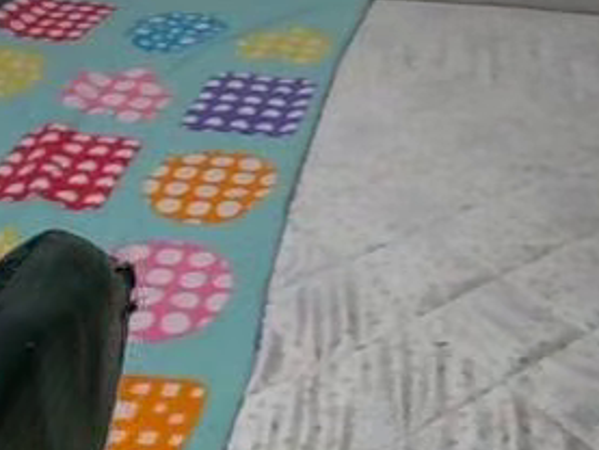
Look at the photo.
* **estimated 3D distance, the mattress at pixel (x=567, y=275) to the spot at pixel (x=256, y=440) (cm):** 31.6
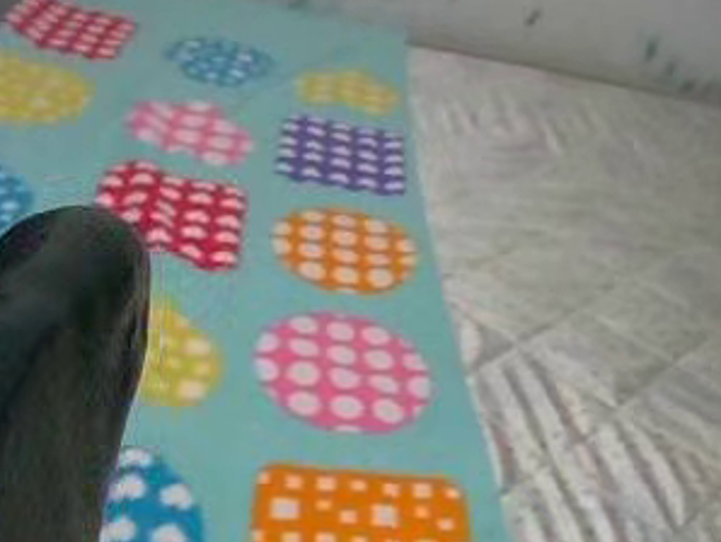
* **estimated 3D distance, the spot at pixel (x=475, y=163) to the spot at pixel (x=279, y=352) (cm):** 41.9
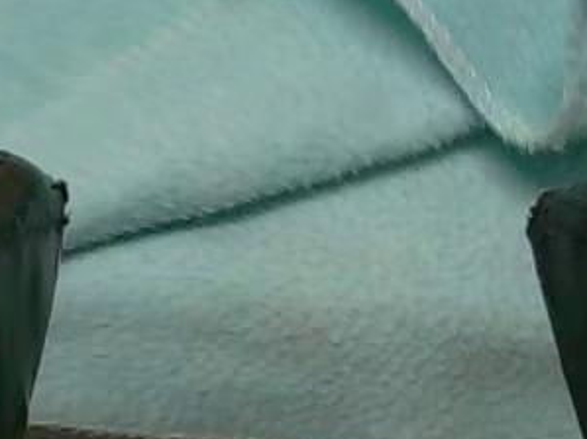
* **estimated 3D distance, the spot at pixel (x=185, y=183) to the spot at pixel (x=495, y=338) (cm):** 6.6
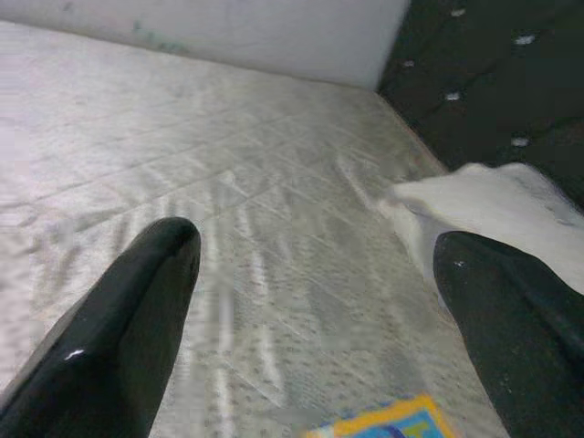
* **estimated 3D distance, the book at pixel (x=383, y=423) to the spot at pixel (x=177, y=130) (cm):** 69.9
